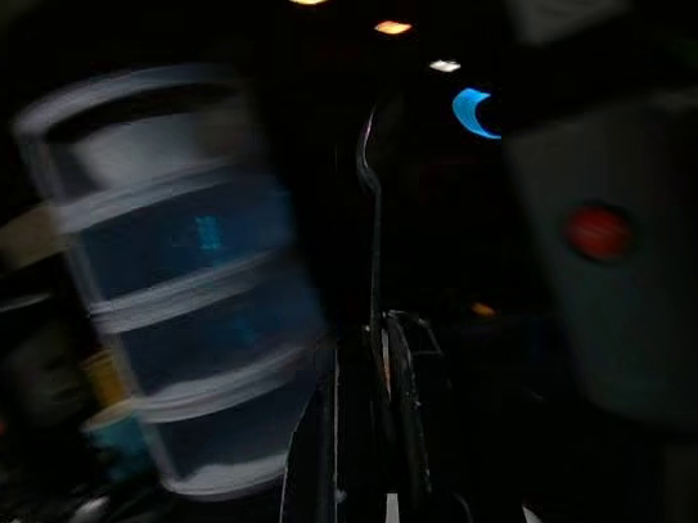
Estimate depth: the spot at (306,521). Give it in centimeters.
6.9cm from the camera.

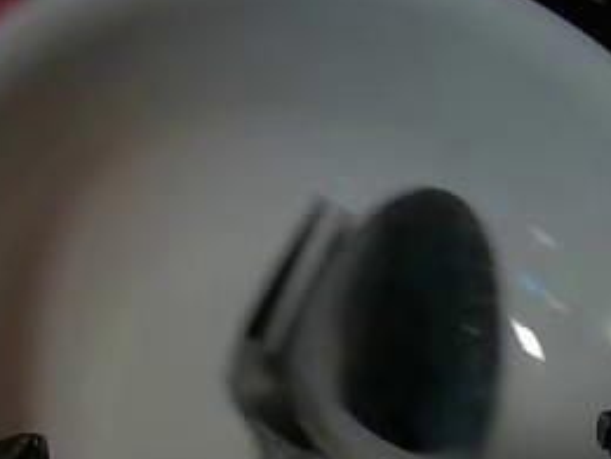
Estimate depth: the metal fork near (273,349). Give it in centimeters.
15.4cm from the camera.

